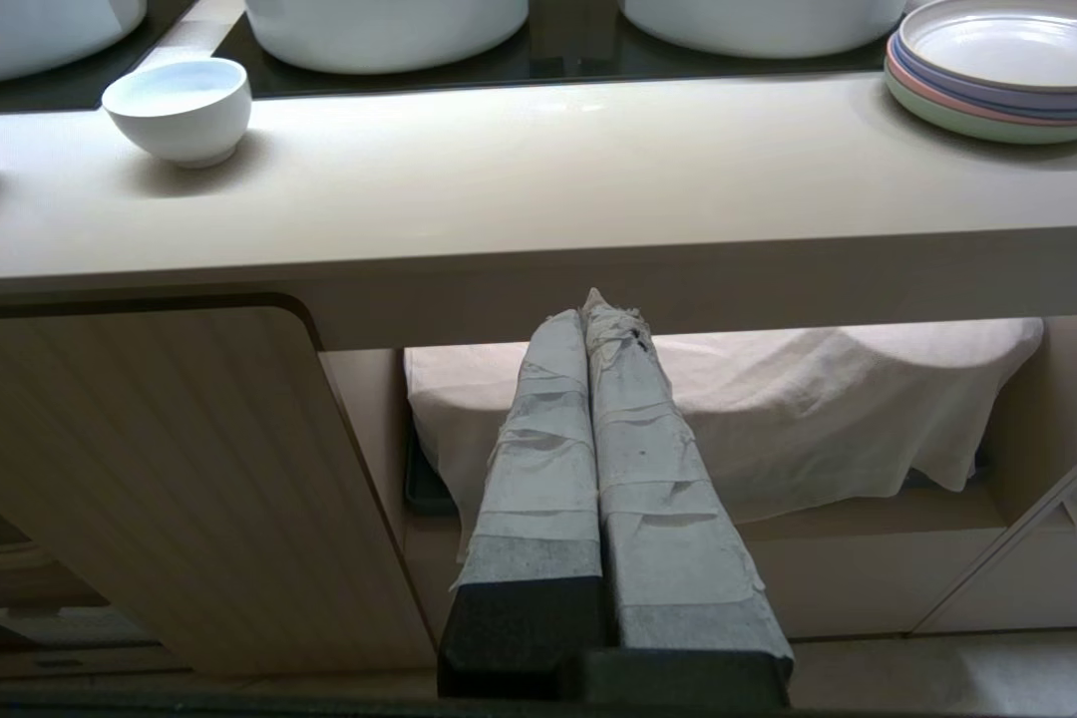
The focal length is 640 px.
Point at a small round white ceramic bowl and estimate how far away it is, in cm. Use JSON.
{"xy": [177, 93], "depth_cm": 54.7}
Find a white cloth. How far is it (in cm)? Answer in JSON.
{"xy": [820, 407], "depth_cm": 74.5}
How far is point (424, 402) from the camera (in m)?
0.740
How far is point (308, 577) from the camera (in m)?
0.808
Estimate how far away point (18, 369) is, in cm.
51.5
